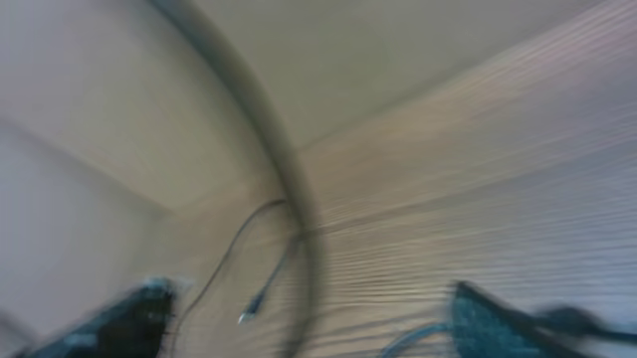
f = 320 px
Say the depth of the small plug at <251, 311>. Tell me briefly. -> 38.9 centimeters from the camera.
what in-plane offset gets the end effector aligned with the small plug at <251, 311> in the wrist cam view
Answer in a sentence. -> The move is 7.9 centimeters left and 23.8 centimeters down.
